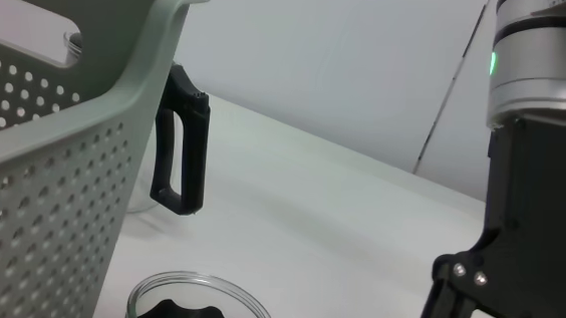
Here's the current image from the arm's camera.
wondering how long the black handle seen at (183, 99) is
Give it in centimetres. close to 10.4 centimetres
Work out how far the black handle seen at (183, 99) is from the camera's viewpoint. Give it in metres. 0.434 metres.
